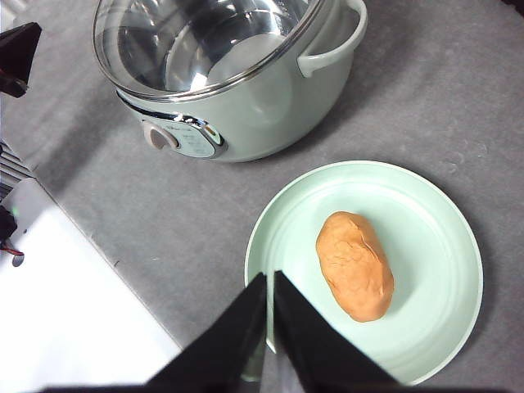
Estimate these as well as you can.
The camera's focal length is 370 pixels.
**Question:** How broad is the potato @ (355, 264)? Answer in millimetres. Digits only.
**Answer:** 53

**Question:** What is the longest measurement of the potato @ (355, 264)? Answer in millimetres. Digits only.
**Answer:** 92

**Question:** Find the distance between the potato @ (355, 264) and the camera. Answer in millimetres. Digits only.
**Answer:** 298

**Question:** Checking: how far is the green plate @ (426, 204) from my camera right now? Answer in millimetres. Digits only.
**Answer:** 331

